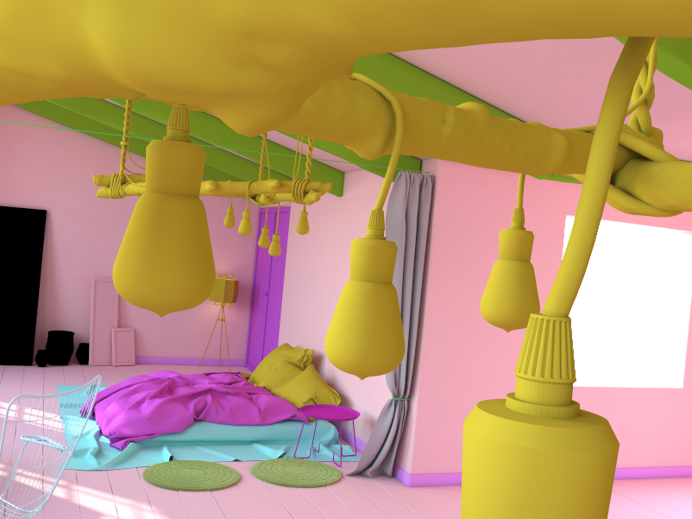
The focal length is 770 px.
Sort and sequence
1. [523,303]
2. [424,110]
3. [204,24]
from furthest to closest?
[523,303] → [424,110] → [204,24]

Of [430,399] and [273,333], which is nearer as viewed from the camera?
[430,399]

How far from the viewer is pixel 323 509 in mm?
6035

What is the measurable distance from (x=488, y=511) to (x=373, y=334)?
2.10 ft

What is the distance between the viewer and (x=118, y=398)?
26.1ft

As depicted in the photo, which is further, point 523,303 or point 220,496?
point 220,496

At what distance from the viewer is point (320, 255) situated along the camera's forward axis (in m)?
9.48

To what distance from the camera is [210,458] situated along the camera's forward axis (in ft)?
23.3

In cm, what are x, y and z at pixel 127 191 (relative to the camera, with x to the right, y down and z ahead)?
(-170, -53, 597)

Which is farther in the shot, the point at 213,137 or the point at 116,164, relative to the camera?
the point at 116,164

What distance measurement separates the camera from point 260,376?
30.3ft

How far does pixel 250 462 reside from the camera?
7130 millimetres

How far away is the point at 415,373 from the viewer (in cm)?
687

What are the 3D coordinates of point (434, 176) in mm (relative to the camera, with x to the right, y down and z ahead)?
(792, -742, 6828)

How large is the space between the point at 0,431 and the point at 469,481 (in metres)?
8.04

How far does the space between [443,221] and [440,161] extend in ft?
1.73

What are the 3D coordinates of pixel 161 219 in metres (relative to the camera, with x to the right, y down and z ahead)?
(-0.18, -0.04, 0.74)

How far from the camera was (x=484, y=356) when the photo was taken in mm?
7018

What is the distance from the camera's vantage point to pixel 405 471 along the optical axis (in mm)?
6881

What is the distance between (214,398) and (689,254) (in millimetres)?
5176

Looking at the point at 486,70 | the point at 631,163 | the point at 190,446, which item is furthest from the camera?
the point at 190,446

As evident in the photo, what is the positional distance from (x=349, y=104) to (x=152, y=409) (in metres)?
6.96

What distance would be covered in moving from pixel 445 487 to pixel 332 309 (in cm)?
274
